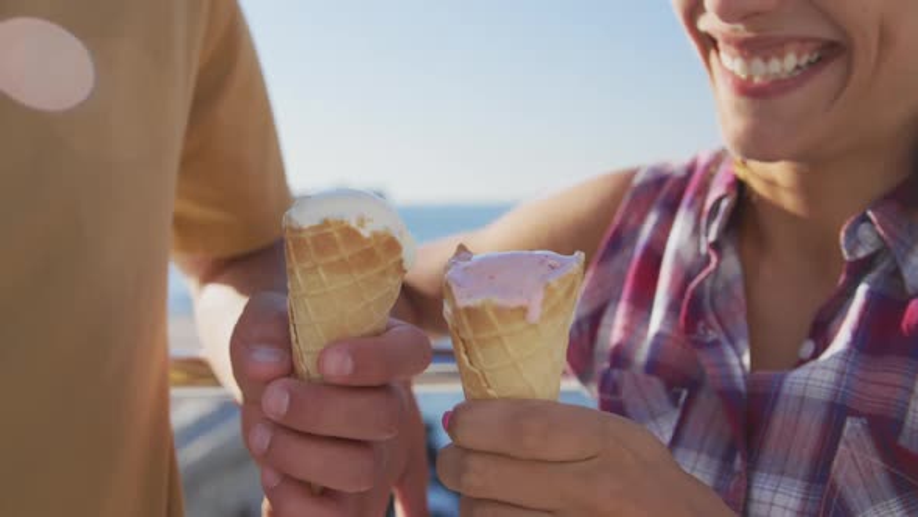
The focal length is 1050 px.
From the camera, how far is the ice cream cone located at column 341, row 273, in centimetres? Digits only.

48.4

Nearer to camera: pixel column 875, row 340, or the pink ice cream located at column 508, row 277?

pink ice cream located at column 508, row 277

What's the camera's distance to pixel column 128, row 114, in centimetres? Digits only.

53.1

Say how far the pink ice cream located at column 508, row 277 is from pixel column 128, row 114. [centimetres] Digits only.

21.6

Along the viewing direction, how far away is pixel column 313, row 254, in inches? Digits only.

19.0

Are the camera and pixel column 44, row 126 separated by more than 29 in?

No

